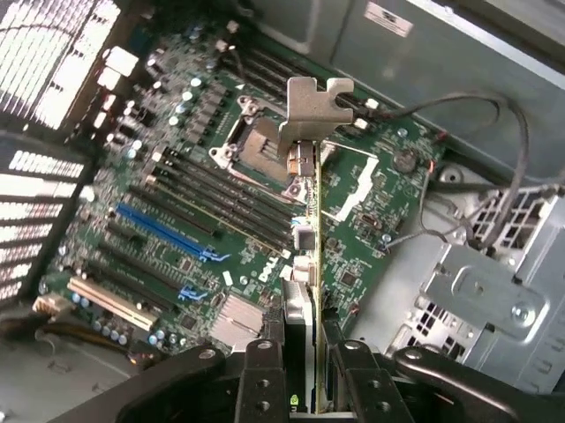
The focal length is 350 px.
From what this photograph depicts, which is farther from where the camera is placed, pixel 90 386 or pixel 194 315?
pixel 194 315

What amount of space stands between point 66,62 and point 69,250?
0.185m

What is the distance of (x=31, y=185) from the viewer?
0.860 ft

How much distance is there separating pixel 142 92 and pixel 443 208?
31.3 cm

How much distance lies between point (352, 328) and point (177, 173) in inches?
8.95

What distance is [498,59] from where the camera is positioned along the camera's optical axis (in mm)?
190

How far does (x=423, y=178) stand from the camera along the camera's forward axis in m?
0.329

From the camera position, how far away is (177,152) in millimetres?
320

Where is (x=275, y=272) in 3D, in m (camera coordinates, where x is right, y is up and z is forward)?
(-0.005, -0.054, 0.329)

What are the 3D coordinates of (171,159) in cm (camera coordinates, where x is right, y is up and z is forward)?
(-10.1, 5.3, 32.1)

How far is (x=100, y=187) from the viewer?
32.7 cm

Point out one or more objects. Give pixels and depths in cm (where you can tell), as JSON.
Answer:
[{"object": "green motherboard", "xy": [176, 175], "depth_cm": 32.4}, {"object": "gpu", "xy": [305, 230]}, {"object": "metal drive cage", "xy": [477, 300], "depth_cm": 25.1}]

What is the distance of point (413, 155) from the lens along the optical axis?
322 millimetres

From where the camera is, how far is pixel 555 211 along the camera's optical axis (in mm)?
252

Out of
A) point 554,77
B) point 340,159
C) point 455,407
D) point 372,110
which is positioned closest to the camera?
point 455,407

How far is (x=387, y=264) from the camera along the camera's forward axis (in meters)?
0.344

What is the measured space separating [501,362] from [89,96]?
397mm

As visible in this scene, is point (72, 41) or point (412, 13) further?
point (72, 41)
